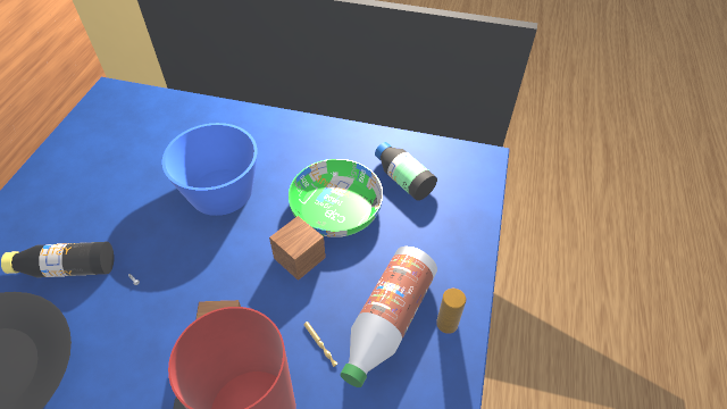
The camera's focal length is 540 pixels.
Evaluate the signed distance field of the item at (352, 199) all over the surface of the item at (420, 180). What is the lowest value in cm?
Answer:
3 cm.
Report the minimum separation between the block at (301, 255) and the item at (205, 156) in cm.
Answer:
9 cm.
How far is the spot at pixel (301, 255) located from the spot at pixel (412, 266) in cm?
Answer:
15 cm.
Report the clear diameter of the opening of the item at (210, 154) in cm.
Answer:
13 cm.
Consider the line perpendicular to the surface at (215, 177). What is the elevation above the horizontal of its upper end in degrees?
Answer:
89°.
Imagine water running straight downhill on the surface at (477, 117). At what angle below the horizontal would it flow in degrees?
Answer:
90°.
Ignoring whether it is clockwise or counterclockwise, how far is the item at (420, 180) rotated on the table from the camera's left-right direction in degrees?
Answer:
51°.
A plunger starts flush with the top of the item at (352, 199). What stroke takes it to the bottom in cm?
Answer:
3 cm.
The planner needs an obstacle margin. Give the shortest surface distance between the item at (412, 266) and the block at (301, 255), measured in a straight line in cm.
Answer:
10 cm.
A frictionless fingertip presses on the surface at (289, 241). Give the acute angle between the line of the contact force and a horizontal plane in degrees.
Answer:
90°.
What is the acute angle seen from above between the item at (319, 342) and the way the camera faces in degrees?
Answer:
36°.
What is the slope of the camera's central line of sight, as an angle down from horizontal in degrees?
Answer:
51°.
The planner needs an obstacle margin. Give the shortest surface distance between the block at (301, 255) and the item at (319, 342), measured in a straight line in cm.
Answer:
7 cm.
